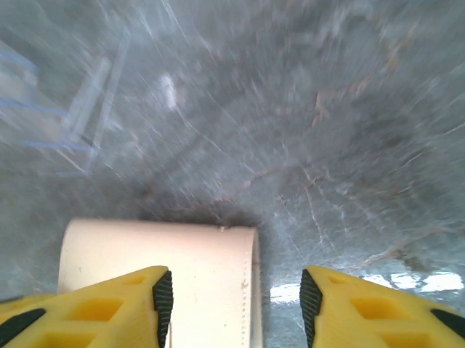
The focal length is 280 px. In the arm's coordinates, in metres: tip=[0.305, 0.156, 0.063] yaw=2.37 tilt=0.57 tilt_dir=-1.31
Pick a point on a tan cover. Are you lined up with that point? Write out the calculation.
Tan cover: pixel (213, 261)
Spot straight below the gripper: (286, 229)
Offset right in the picture: about -0.028 m
Offset up in the picture: about -0.014 m
Picture right, in the arm's axes = (cos(yaw), sin(yaw)) = (cos(2.37), sin(2.37)) = (-0.717, 0.697)
Picture up, in the arm's axes = (-sin(yaw), cos(yaw)) = (-0.697, -0.717)
Move = offset right * picture right + offset up * picture up = -0.028 * (-0.717, 0.697) + (-0.014) * (-0.697, -0.717) = (0.030, -0.009) m
Goal = tip + move = (0.305, 0.156) + (0.030, -0.009) = (0.335, 0.147) m
Distance to move = sqrt(0.030^2 + (-0.009)^2) = 0.031 m
Lined up (within 0.02 m)? 0.031 >= 0.02, so no
